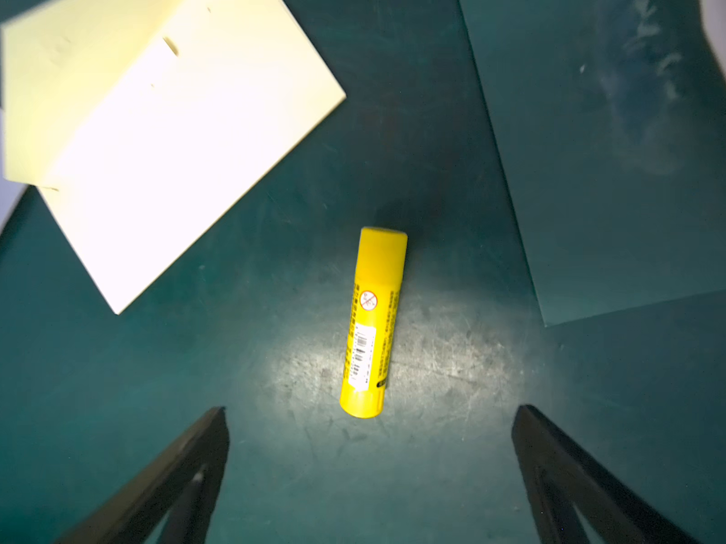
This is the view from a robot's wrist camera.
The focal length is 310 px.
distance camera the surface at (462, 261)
17.6 centimetres

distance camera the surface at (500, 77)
15.8 centimetres

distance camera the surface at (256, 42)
18.3 centimetres

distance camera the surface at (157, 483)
6.8 centimetres

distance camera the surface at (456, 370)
18.5 centimetres

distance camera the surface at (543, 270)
16.7 centimetres

